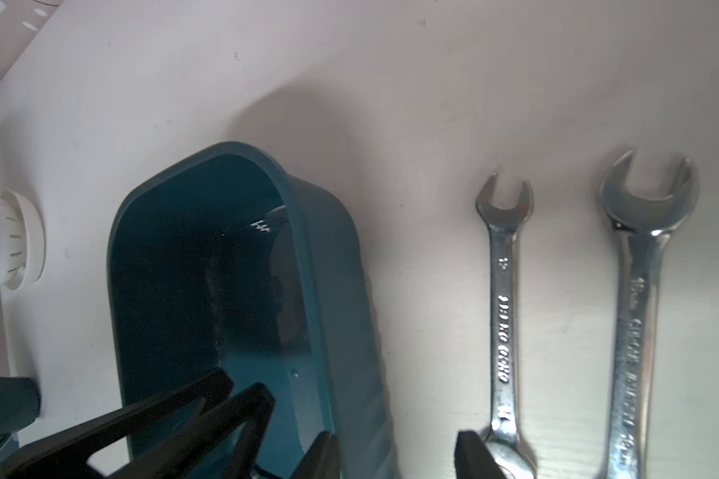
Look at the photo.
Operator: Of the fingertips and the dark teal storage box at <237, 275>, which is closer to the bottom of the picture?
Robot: The fingertips.
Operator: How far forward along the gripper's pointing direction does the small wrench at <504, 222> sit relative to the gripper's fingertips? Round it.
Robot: Approximately 9 cm.
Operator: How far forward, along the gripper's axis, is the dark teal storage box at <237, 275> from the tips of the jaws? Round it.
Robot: Approximately 14 cm.
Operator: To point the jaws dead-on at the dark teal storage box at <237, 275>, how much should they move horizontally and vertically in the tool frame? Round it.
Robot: Left: 12 cm, then down: 2 cm.
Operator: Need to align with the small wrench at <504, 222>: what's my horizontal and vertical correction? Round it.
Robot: Right: 5 cm, then up: 4 cm.
